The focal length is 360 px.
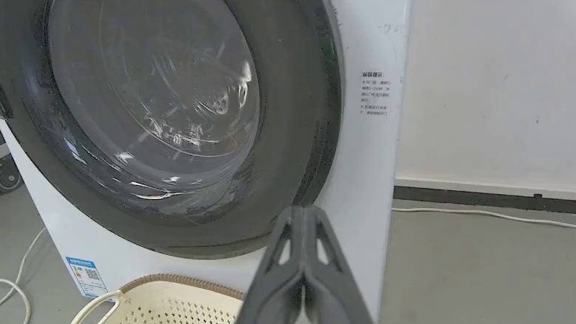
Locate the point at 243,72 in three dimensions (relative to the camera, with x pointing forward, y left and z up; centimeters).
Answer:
(44.8, 5.3, 10.7)

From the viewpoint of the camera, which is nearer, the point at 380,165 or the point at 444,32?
the point at 380,165

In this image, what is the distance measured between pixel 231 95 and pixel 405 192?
2.317ft

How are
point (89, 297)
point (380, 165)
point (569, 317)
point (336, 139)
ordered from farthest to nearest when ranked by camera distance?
point (89, 297) > point (569, 317) > point (380, 165) > point (336, 139)

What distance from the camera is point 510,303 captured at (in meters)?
0.684

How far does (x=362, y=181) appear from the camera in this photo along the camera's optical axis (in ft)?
1.439

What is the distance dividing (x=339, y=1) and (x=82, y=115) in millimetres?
400

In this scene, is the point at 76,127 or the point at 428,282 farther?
the point at 428,282

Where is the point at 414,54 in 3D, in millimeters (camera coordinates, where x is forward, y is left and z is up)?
(871, -298, 252)

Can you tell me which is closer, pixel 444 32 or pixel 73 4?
pixel 73 4

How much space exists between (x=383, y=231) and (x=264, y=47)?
268 mm

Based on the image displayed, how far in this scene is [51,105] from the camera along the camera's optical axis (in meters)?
0.513

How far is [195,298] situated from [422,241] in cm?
56.6

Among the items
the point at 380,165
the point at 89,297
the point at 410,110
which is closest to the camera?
the point at 380,165

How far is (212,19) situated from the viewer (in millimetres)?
427

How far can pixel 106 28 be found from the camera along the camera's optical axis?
0.478 m

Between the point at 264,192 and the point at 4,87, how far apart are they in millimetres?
383

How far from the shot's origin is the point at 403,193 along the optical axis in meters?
1.023

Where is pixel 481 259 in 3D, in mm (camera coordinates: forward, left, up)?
(800, -446, -225)

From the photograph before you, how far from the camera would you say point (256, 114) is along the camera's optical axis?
415mm

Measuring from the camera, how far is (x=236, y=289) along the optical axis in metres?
0.585

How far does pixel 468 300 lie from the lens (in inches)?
27.53

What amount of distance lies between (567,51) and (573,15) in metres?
0.071
